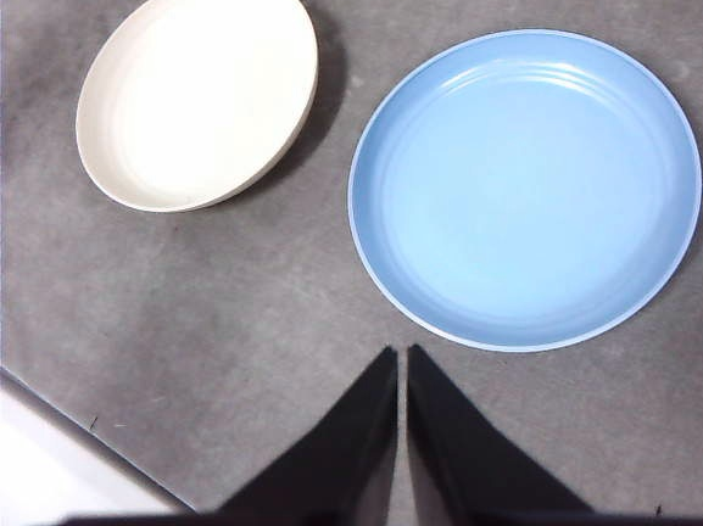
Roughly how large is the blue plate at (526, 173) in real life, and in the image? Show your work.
Physical span ~ 20.0 cm
Opposite edges: (349, 191), (701, 191)
Span in pixels = 701 - 349 = 352 px
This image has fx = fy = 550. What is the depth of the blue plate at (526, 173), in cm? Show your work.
Depth = focal length * physical span / span in pixels = 550 * 20.0 / 352 = 31.2 cm
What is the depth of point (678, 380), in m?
0.29
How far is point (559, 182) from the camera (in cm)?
33.3
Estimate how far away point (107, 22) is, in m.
0.49
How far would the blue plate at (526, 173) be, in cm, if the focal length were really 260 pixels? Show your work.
Depth = focal length * physical span / span in pixels = 260 * 20.0 / 352 = 14.8 cm
